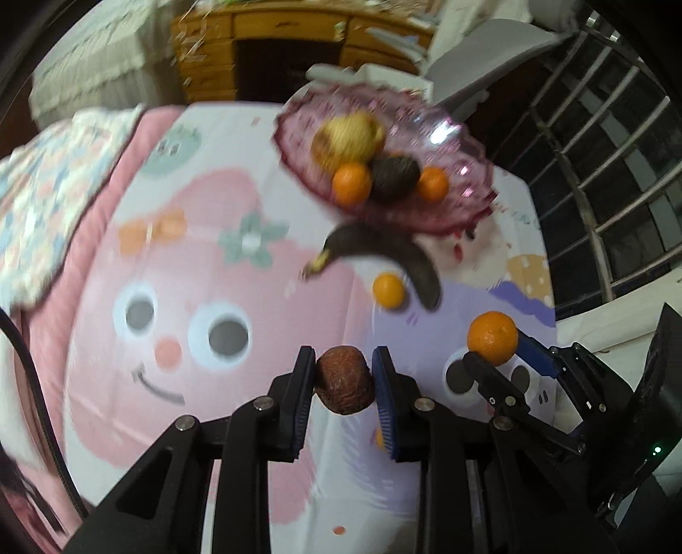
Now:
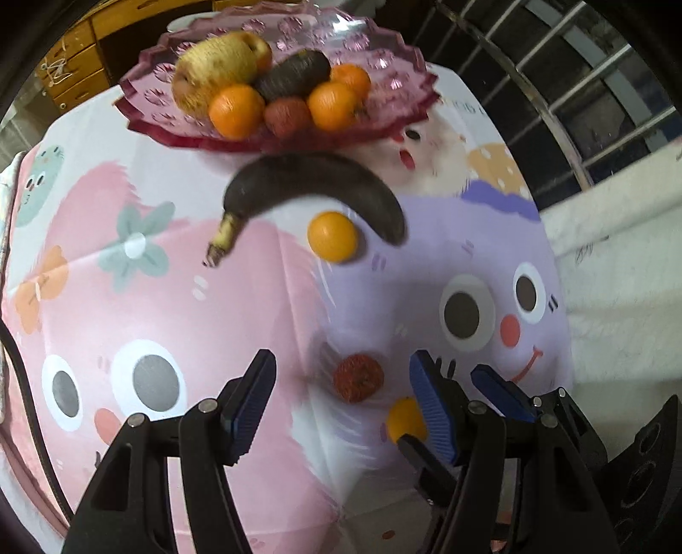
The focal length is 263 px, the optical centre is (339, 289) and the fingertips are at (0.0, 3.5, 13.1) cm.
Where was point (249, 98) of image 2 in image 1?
[363, 178]
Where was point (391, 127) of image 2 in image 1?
[449, 232]
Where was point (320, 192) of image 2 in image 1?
[391, 257]
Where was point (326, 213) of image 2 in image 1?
[390, 274]
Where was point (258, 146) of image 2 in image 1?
[359, 214]
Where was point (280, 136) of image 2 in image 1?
[375, 212]
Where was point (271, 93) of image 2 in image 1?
[378, 178]
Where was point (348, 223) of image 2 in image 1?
[402, 285]
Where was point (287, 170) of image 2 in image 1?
[374, 236]
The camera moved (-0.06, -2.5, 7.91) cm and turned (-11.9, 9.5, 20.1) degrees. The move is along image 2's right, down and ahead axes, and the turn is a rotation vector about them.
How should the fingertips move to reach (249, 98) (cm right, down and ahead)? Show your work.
Match in image 1: (363, 178)
Lens distortion: too large to triangulate
Depth ≈ 12.7 cm
Right of the camera ≈ -5.7 cm
Down from the camera ≈ -12.1 cm
Offset = (right, down, depth) - fingertips = (-5.7, -12.1, 12.7) - (0.0, 3.5, 13.1) = (-5.7, -15.6, -0.4) cm
If I closed now, would that point be between the fingertips? no
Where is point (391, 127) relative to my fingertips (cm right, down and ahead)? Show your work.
Match in image 1: (449, 232)
Lens distortion: too large to triangulate
Depth ≈ 13.8 cm
Right of the camera ≈ 3.2 cm
Down from the camera ≈ -10.0 cm
Offset = (right, down, depth) - fingertips = (3.2, -10.0, 13.8) - (0.0, 3.5, 13.1) = (3.2, -13.5, 0.7) cm
If I closed now, would that point be between the fingertips? no
